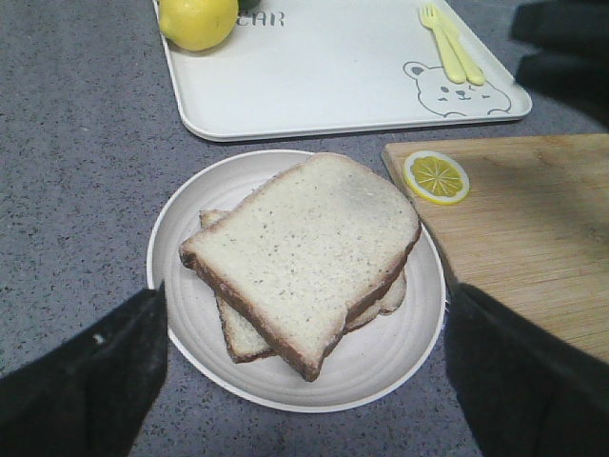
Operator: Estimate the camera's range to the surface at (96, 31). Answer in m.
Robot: 0.453 m.
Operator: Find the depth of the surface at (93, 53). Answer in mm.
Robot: 434 mm.
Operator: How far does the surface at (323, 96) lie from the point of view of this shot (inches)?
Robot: 18.6 in.
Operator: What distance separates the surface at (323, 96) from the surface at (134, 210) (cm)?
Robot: 22.4 cm.
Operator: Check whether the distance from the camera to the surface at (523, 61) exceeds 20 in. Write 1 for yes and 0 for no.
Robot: 0
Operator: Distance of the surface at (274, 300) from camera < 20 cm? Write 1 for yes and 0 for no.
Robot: 0
